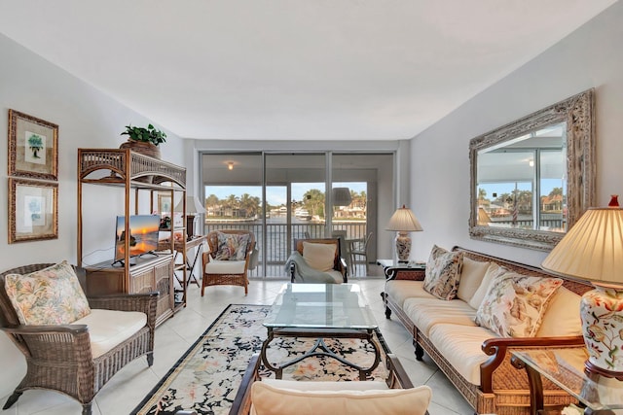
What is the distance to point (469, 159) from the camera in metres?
3.42

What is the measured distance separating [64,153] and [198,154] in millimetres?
2885

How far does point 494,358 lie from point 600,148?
1.46 m

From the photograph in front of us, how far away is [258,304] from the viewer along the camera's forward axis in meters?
4.18

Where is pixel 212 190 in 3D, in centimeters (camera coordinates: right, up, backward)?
(-185, 33, -567)

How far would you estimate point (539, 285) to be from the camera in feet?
6.66

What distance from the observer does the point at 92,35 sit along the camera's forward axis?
2135 mm

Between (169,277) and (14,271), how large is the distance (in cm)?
162

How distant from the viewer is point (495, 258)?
2.90 metres

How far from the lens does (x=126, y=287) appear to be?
2795 mm

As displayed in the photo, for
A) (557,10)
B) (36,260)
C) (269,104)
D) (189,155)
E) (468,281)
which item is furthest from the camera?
(189,155)

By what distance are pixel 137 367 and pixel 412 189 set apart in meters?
4.70

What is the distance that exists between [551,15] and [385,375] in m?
2.78

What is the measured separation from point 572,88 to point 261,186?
4.51 meters

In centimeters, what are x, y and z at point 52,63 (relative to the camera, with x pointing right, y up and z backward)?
(-221, 123, -257)

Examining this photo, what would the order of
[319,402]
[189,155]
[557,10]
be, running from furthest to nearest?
[189,155]
[557,10]
[319,402]

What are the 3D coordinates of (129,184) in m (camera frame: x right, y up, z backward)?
(-1.74, 0.22, -2.89)

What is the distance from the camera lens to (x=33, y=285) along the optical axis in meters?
2.10

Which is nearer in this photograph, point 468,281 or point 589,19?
point 589,19

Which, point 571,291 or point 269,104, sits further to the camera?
point 269,104

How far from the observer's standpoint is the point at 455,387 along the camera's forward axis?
2221mm

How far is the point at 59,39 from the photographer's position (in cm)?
220
